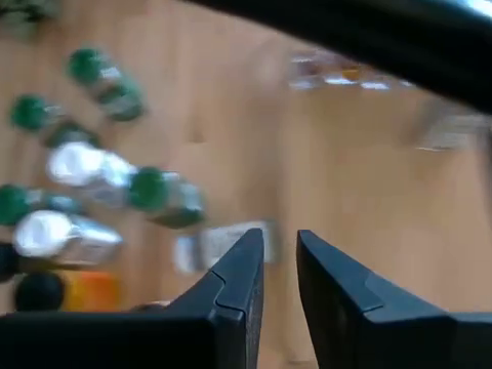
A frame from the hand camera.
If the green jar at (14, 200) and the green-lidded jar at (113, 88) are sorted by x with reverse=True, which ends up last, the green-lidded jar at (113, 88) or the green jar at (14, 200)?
The green jar
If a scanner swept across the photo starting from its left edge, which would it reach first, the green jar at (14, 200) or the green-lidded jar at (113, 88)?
The green jar
